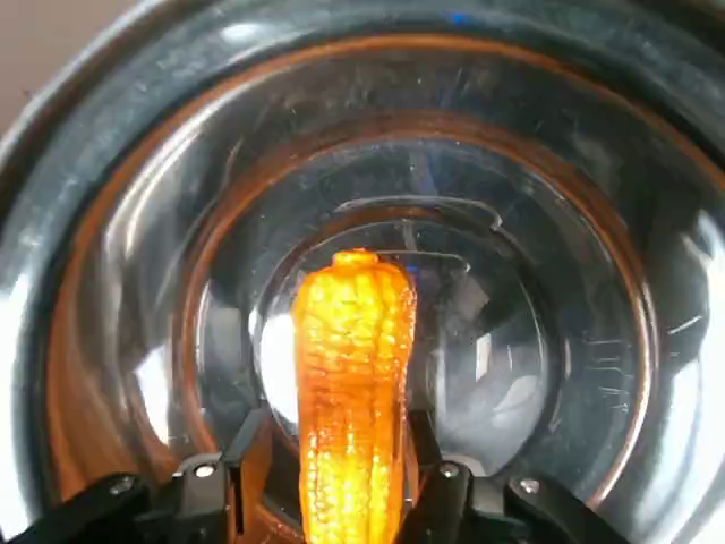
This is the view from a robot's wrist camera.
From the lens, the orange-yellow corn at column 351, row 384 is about 5.7 inches away.
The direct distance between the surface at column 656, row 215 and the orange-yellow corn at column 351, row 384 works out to 5.6 inches.
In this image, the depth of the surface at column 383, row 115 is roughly 7.4 inches.
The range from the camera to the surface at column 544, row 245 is 8.2 inches.
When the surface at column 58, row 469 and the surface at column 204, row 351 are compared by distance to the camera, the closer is the surface at column 58, row 469.
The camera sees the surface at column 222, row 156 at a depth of 7.0 inches.
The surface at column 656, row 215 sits 7.1 inches from the camera.
